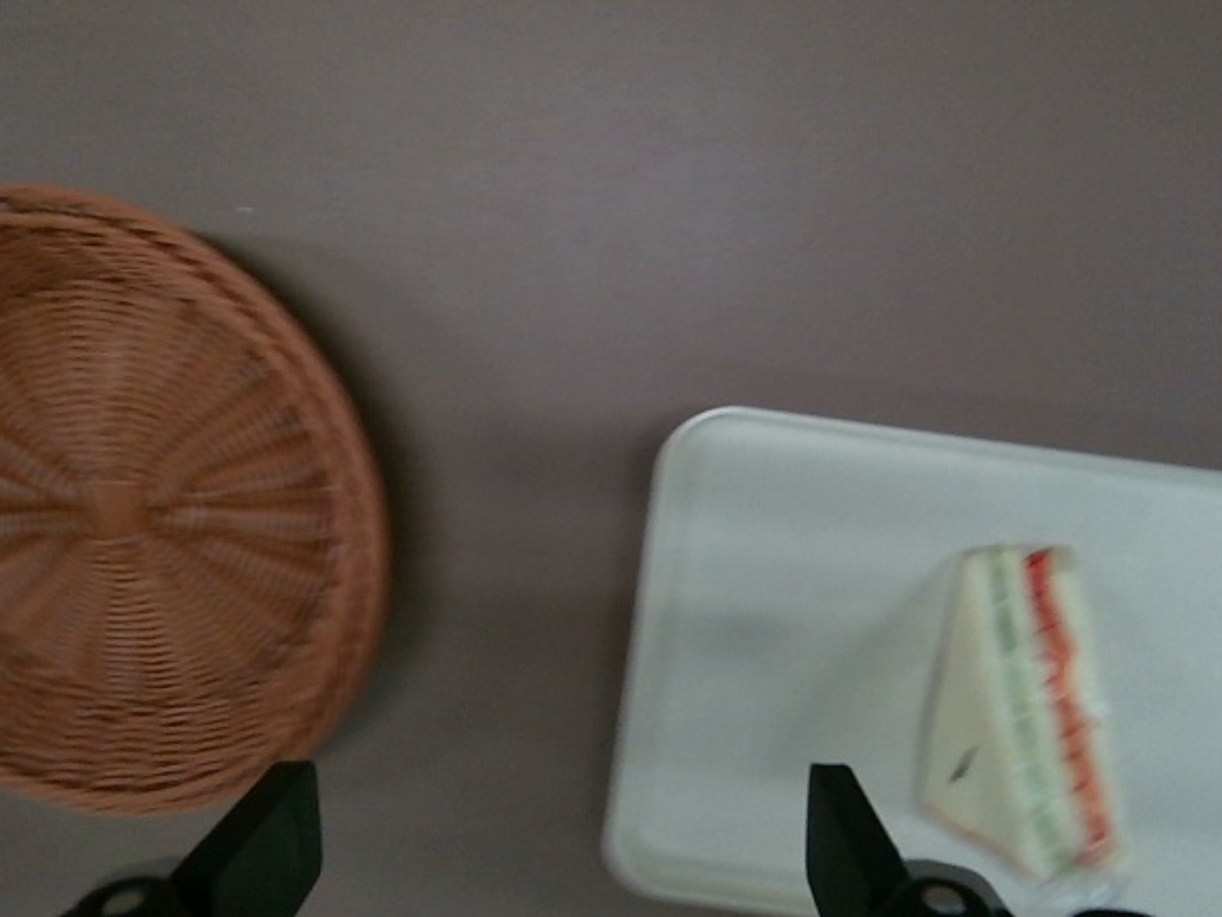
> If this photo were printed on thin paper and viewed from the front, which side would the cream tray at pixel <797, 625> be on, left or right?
Right
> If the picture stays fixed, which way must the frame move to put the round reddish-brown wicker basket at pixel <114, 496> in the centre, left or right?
Left
